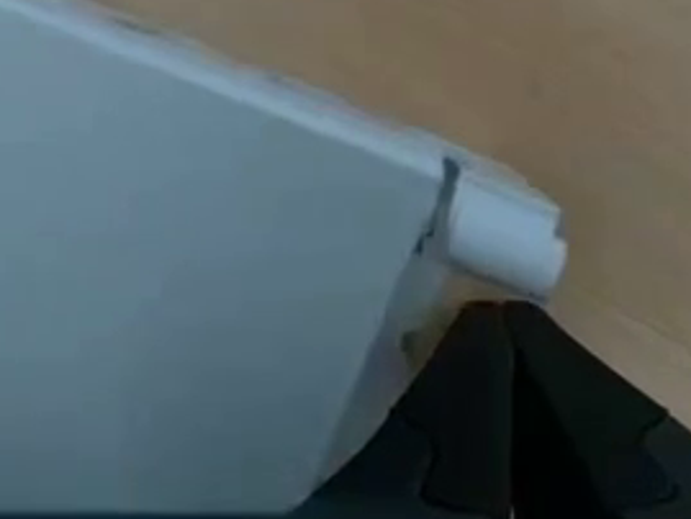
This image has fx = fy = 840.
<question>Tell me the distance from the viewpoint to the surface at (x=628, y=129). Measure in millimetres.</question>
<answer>Around 98 millimetres</answer>
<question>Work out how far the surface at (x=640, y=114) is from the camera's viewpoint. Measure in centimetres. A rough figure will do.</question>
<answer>Around 10 centimetres</answer>
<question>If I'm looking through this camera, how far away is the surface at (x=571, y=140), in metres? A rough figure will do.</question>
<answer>Around 0.10 metres</answer>
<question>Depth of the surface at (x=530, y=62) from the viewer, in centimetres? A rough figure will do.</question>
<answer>Around 10 centimetres</answer>
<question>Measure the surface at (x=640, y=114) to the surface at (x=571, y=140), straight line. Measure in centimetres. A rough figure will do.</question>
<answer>Around 1 centimetre</answer>
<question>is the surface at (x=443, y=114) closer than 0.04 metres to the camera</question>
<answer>No</answer>
